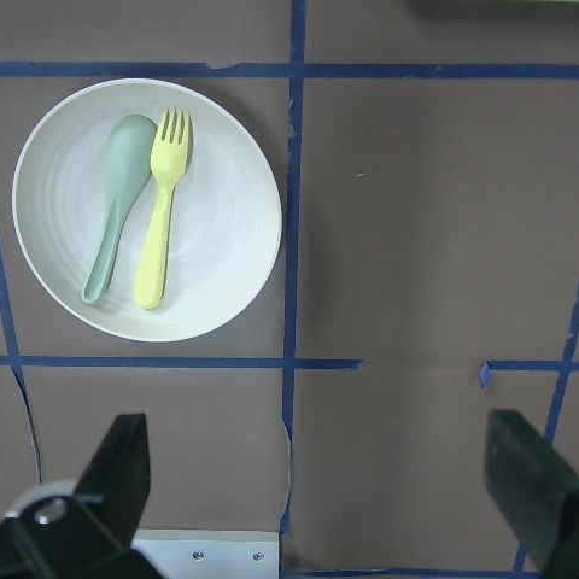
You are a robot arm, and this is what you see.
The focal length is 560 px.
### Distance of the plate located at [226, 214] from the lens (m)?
Depth: 0.434 m.

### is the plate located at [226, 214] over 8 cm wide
Yes

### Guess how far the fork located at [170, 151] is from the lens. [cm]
40.2 cm.

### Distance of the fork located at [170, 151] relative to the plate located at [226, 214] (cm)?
My estimate is 6.3 cm.

